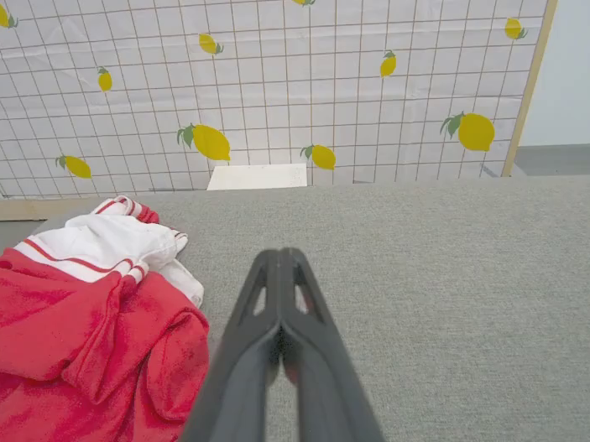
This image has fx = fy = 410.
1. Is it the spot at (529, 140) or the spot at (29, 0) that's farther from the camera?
the spot at (529, 140)
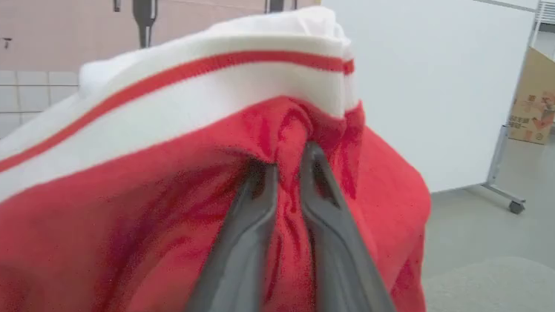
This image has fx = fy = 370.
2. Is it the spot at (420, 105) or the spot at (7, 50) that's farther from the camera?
the spot at (420, 105)
